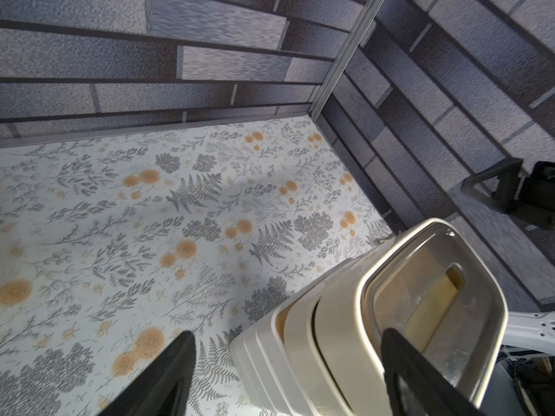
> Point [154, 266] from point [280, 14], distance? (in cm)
About 66.4 cm.
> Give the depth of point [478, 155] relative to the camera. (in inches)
Somewhere near 24.6 in.
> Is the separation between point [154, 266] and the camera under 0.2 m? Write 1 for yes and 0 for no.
0
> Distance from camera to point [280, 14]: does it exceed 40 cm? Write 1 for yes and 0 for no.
1
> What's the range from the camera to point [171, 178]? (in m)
0.594 m from the camera.
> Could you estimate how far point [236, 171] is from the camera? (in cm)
Depth: 68.5 cm.
